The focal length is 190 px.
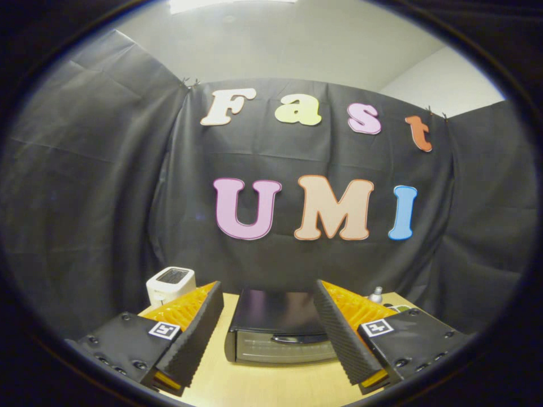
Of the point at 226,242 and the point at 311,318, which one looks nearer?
the point at 311,318

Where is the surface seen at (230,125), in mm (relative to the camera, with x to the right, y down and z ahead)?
(-217, -480, 890)

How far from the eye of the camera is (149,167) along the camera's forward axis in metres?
0.786

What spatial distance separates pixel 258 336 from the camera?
26.7 cm

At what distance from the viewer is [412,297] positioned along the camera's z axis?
73.9 centimetres

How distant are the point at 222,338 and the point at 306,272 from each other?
493 mm

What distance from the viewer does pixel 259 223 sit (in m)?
0.813

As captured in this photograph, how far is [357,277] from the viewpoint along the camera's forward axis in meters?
0.759

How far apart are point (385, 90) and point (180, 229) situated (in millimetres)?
1986

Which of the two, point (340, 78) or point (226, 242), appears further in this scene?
point (340, 78)

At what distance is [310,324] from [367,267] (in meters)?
0.596

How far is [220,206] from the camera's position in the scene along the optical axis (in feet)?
2.744

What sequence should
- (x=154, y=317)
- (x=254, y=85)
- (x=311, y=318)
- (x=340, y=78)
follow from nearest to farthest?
(x=154, y=317), (x=311, y=318), (x=254, y=85), (x=340, y=78)

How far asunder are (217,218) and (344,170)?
2.119ft

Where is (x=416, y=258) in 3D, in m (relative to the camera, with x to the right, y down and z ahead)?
(0.807, 0.339, 0.749)

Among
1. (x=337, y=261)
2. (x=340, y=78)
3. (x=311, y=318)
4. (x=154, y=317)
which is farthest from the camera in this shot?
(x=340, y=78)

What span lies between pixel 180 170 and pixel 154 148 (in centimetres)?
21.9

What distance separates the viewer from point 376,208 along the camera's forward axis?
0.784m

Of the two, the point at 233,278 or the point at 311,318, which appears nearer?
the point at 311,318

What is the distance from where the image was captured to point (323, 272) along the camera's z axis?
0.770m

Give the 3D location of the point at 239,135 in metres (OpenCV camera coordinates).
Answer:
(-0.162, -0.399, 0.877)

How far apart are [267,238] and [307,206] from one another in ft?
0.789

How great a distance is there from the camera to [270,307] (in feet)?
1.282
